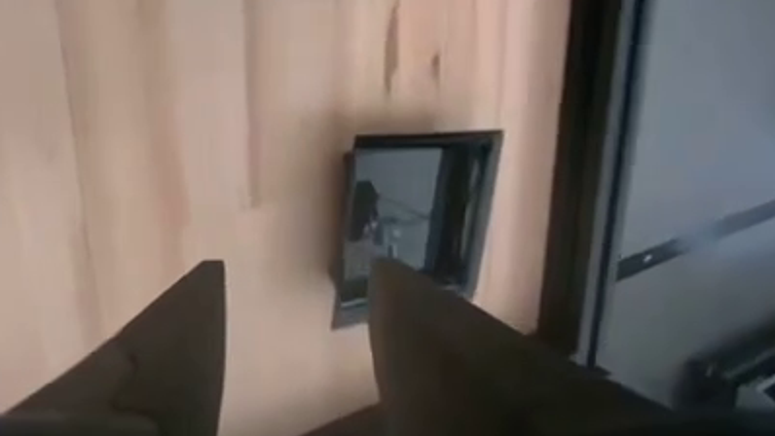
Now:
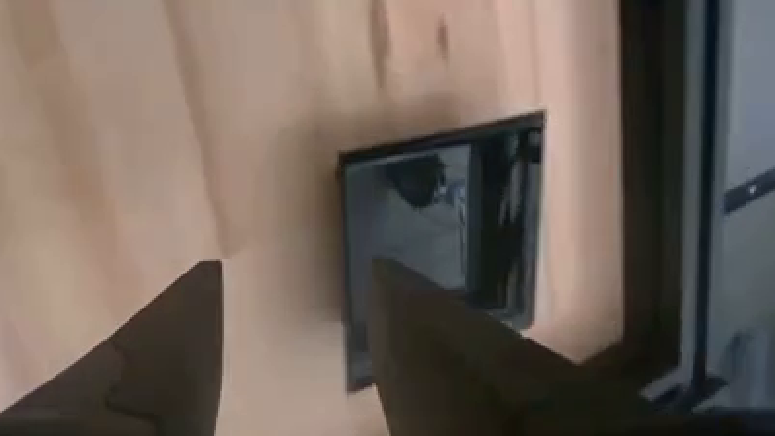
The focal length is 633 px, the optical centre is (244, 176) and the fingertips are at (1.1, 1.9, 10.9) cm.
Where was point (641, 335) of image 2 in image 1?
[553, 319]
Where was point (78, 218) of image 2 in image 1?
[149, 149]
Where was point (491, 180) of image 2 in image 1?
[456, 178]
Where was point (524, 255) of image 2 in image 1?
[475, 242]
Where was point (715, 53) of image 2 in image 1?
[630, 106]
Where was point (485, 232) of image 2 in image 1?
[446, 218]
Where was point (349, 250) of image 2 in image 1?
[347, 219]
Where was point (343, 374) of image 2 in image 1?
[330, 317]
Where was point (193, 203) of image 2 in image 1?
[237, 158]
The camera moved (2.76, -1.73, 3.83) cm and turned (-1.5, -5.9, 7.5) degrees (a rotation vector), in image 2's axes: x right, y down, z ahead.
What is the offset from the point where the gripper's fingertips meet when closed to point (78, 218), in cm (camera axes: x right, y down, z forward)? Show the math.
Same point in image 1: (149, 149)
Lens distortion: small
Without the rotation = (149, 149) rotated by (1.5, 5.9, -7.5) degrees = (211, 141)
Parallax in x = 211 - 78 = 133 px
Pixels from centre = 211 - 244 = -33 px
Depth = (focal length · move right - pixels from centre · move ahead) / parallax = (633 · 2.76 - (-33) · 3.83) / 133 = (1747.08 - (-126.39)) / 133 = 1873.47 / 133 = 14.1 cm
Right of the camera = (x - centre x) · depth / focal length = (78 - 244) · 14.1 / 633 = -3.7 cm
Down from the camera = (y - centre y) · depth / focal length = (218 - 176) · 14.1 / 633 = 0.9 cm
Offset = (right, down, depth) - fingertips = (-3.7, 0.9, 14.1) - (1.1, 1.9, 10.9) = (-4.8, -1.0, 3.2) cm
Would the fingertips close on that exact spot? no
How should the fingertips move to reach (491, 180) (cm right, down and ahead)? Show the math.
Same point in image 1: (456, 178)
Lens distortion: small
Without the rotation = (456, 178) rotated by (1.5, 5.9, -7.5) degrees = (529, 128)
Parallax in y = 128 - 180 = -52 px
Pixels from centre = 128 - 176 = -48 px
Depth = (focal length · move down - pixels from centre · move ahead) / parallax = (633 · (-1.73) - (-48) · 3.83) / (-52) = (-1095.09 - (-183.84)) / (-52) = -911.25 / (-52) = 17.5 cm
Right of the camera = (x - centre x) · depth / focal length = (491 - 244) · 17.5 / 633 = 6.8 cm
Down from the camera = (y - centre y) · depth / focal length = (180 - 176) · 17.5 / 633 = 0.1 cm
Offset = (right, down, depth) - fingertips = (6.8, 0.1, 17.5) - (1.1, 1.9, 10.9) = (5.7, -1.8, 6.6) cm
Would the fingertips close on that exact spot? no
